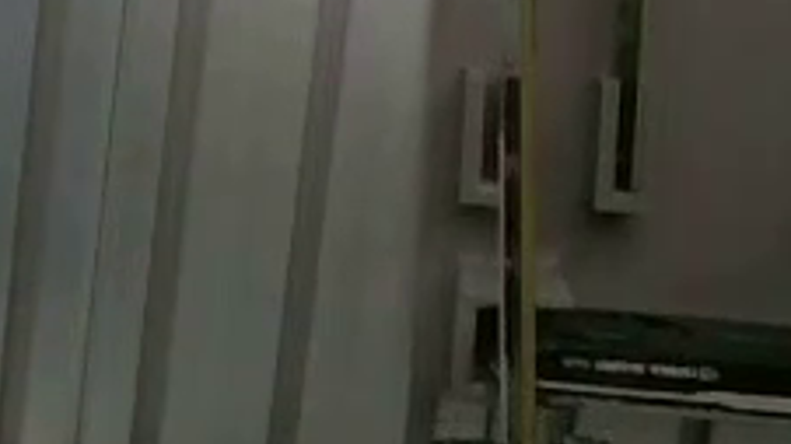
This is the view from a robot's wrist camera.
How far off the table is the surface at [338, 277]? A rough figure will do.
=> About 0.00 m
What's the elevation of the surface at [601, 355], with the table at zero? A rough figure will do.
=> About 0.08 m
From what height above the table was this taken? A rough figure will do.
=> About 0.39 m
